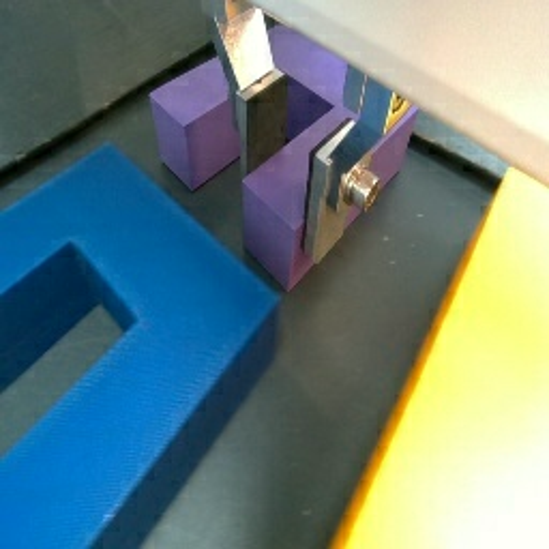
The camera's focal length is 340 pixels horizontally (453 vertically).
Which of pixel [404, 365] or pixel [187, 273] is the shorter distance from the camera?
pixel [187, 273]
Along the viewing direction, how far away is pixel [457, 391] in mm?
92
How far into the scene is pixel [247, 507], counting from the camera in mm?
109
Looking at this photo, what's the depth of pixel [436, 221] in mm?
178
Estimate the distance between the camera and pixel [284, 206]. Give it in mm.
142
